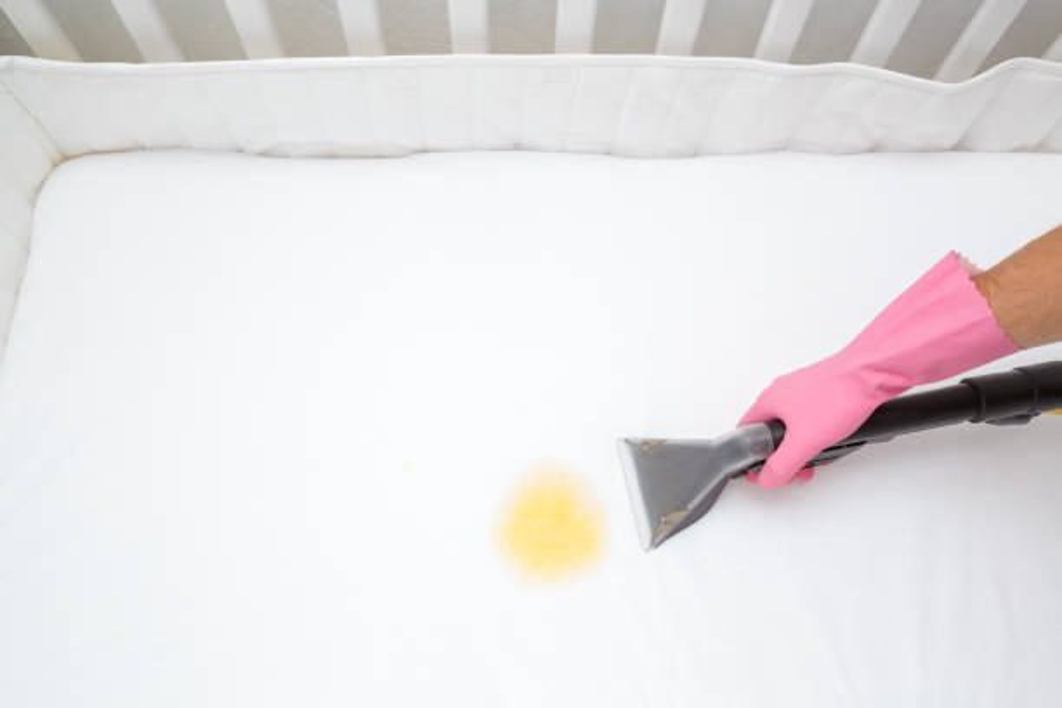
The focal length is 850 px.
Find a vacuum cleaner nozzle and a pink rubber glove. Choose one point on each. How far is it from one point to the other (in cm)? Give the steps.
Vacuum cleaner nozzle: pixel (684, 476), depth ≈ 70.3 cm
Pink rubber glove: pixel (880, 368), depth ≈ 65.2 cm
Offset across the image ≈ 16.8 cm
Depth offset = 70.3 − 65.2 = 5.1 cm
Straight-line distance = √(offset across the image² + depth offset²) = √(16.8² + 5.1²) = 17.6 cm
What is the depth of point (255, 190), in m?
0.859
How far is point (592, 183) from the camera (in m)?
0.893
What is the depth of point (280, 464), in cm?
72.5
